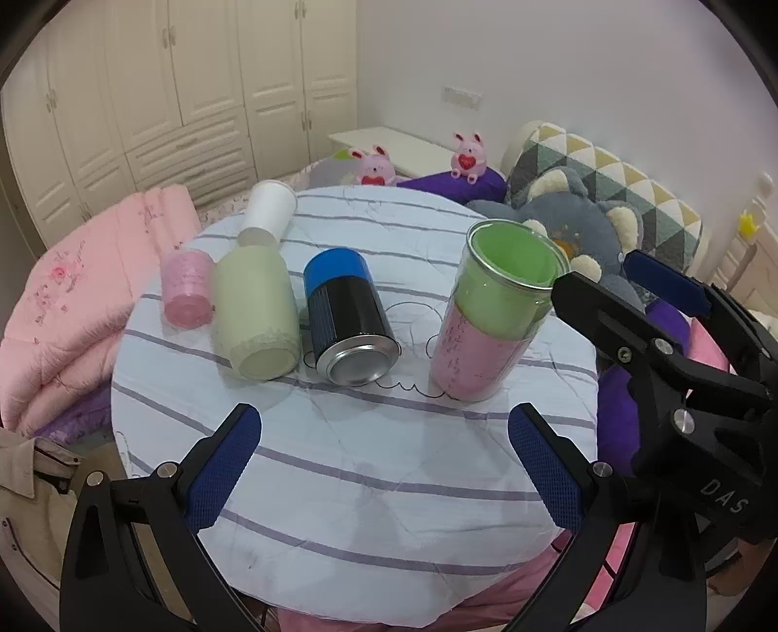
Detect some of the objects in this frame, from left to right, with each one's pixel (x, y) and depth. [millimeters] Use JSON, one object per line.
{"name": "pink cup", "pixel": [186, 275], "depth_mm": 259}
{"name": "white cup", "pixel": [272, 204], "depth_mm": 339}
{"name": "black and blue can", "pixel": [354, 343], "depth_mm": 208}
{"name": "pink bunny figurine", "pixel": [377, 168], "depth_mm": 660}
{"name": "white nightstand", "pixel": [411, 156], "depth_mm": 1253}
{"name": "pink bunny figurine", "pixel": [468, 159], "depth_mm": 807}
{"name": "gray plush toy", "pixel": [596, 238], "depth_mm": 617}

